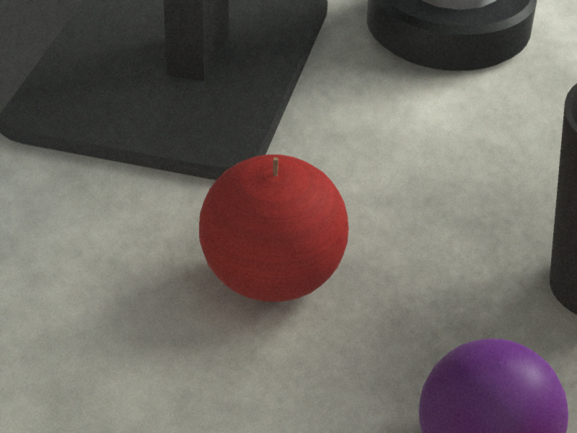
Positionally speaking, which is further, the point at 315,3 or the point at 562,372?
the point at 315,3

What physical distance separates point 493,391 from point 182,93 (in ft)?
1.081

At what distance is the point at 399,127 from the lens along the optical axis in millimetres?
777

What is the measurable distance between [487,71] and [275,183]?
0.261 metres

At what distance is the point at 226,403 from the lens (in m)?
0.605

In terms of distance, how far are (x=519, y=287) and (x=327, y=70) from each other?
225 millimetres

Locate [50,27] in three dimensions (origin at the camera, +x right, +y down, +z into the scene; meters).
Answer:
(-0.114, -0.091, 0.595)

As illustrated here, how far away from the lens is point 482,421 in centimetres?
53.1

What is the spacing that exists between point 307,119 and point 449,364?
0.269 m

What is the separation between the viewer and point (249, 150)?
2.426 ft

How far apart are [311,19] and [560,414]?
1.286ft

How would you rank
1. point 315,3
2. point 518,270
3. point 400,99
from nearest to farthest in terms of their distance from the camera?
1. point 518,270
2. point 400,99
3. point 315,3

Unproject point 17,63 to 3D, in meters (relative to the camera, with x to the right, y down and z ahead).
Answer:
(-0.123, -0.070, 0.565)

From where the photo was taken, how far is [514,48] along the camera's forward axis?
0.829 metres

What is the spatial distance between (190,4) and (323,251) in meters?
0.213

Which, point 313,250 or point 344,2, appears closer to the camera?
point 313,250

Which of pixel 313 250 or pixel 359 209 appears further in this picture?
pixel 359 209

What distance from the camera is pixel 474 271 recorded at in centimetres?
68.1

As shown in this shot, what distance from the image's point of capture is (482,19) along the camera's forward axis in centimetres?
80.9

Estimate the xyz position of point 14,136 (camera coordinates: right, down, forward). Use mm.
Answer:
(-165, -48, 750)

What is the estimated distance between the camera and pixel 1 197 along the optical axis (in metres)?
0.716

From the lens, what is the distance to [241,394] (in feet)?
2.002

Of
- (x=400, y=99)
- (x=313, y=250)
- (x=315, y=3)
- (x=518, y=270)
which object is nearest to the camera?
(x=313, y=250)
